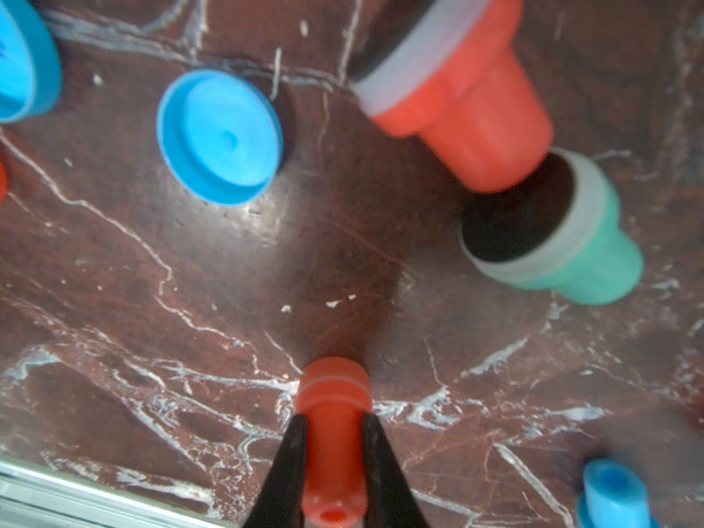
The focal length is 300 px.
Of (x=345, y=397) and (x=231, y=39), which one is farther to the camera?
(x=345, y=397)

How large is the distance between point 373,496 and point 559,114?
0.09m

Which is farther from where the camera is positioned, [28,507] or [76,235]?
[28,507]

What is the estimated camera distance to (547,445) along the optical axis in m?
0.13

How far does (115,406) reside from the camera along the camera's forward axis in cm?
12.3

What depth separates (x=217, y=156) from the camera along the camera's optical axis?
7.0cm

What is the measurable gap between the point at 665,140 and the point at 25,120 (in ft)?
0.50

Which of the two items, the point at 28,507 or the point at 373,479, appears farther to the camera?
the point at 28,507

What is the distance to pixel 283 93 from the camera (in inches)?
2.57

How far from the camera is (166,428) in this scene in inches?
5.11

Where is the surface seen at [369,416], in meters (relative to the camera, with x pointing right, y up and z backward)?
(0.005, -0.041, -0.087)

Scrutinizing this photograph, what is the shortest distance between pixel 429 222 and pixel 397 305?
2.7 cm

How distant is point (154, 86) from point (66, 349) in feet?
0.34

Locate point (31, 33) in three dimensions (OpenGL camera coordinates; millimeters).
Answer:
(-66, 45, -56)

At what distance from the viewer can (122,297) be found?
0.309 ft

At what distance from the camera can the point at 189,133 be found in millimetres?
67

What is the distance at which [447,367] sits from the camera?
0.350 feet

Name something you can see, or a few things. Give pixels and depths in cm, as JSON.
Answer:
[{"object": "loose blue cap", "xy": [219, 137], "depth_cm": 6.8}, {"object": "red stamp", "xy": [333, 393], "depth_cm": 9.0}]
